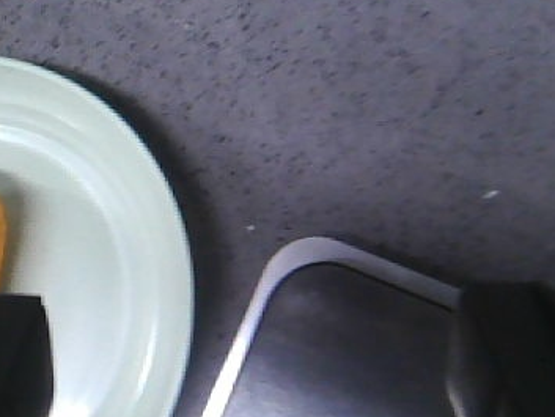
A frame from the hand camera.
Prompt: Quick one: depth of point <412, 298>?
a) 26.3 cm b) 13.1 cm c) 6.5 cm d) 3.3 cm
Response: a

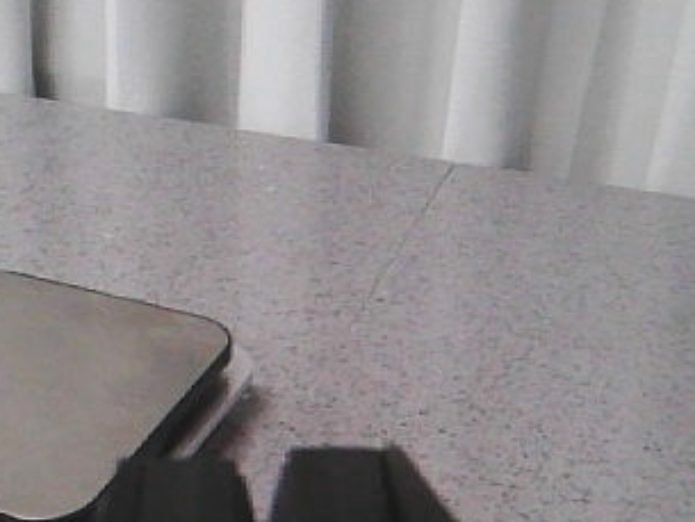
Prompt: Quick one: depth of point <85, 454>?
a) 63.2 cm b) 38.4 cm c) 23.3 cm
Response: b

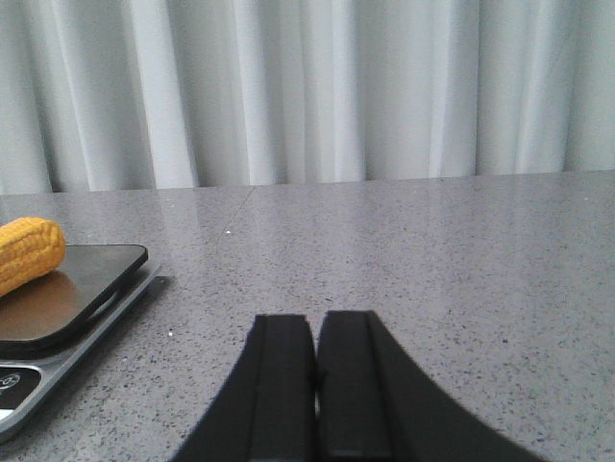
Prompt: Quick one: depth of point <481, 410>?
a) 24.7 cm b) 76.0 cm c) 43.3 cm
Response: a

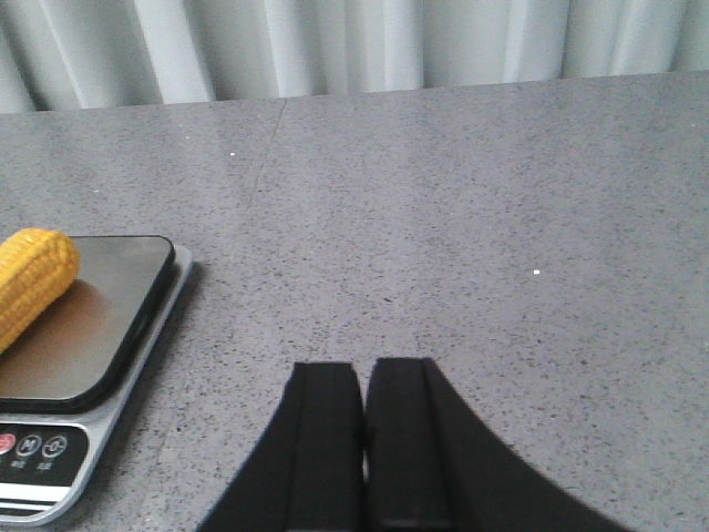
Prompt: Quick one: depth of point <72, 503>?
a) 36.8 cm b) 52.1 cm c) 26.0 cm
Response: c

